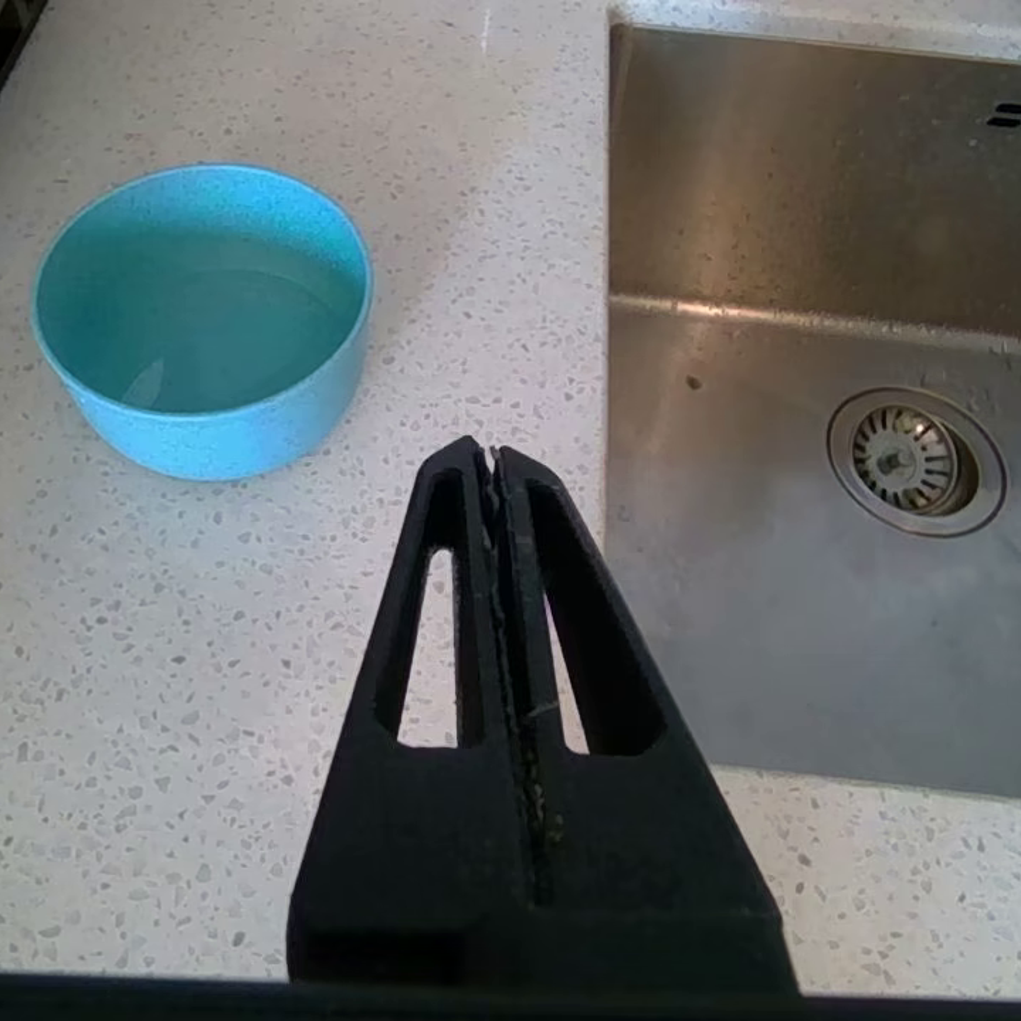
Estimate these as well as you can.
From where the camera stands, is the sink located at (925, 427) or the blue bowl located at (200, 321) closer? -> The blue bowl is closer.
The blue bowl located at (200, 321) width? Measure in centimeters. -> About 11.1 cm, judging by the image.
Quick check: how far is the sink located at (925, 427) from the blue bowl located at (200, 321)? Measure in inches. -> Approximately 15.6 in.
